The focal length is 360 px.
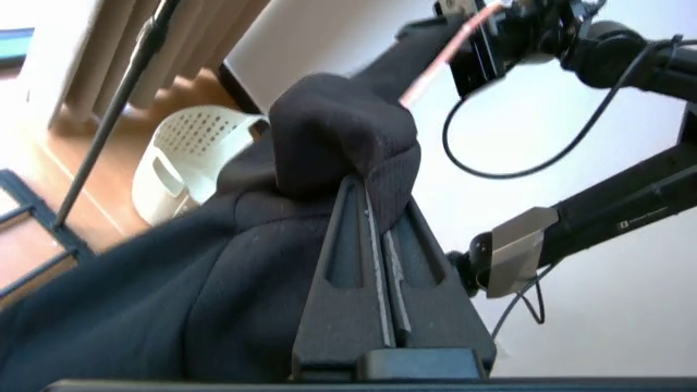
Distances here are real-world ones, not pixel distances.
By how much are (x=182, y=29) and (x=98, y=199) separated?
24.73 inches

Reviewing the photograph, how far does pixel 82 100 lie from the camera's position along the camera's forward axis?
117.4 cm

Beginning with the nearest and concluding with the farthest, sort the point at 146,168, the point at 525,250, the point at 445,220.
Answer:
the point at 525,250, the point at 146,168, the point at 445,220

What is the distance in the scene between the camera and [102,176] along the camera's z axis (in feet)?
3.997

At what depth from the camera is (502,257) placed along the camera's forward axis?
551 millimetres

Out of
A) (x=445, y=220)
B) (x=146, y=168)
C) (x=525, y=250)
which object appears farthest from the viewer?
(x=445, y=220)

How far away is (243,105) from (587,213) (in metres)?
1.638

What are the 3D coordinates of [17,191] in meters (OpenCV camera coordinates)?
(-0.965, -0.016, 1.018)

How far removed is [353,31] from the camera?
4.732 feet

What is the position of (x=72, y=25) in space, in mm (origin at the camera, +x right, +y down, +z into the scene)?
(-750, -469, 949)

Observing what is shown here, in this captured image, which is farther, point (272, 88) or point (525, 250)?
point (272, 88)

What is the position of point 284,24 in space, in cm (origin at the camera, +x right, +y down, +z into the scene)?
(-26.6, -74.6, 151.6)

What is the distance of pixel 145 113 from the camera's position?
4.711 feet

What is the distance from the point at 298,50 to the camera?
1564 millimetres

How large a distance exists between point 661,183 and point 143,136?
61.12 inches

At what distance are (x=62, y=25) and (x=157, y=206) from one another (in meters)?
0.560

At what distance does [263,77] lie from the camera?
5.517 ft

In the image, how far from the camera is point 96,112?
121.8 centimetres

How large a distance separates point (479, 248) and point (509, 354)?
1315mm

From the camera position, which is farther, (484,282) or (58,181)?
(58,181)

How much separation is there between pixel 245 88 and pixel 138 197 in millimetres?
821

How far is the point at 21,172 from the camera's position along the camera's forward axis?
3.481ft

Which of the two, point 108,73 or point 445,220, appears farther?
point 445,220
